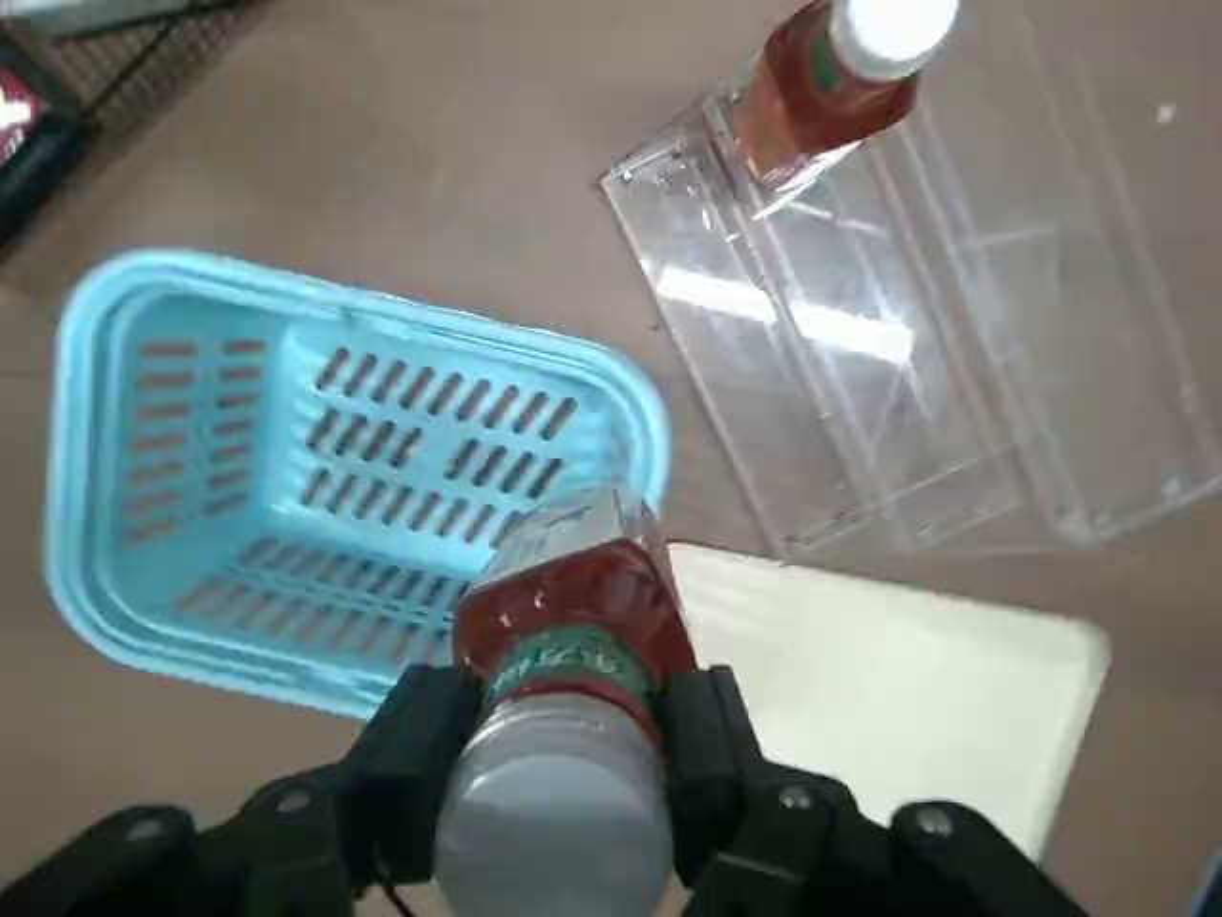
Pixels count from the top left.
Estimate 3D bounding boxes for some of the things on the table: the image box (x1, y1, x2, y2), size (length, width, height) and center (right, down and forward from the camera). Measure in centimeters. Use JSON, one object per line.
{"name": "blue plastic basket", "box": [44, 252, 670, 714], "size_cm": [31.4, 23.1, 17.9], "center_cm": [-14.0, 1.2, 48.2]}

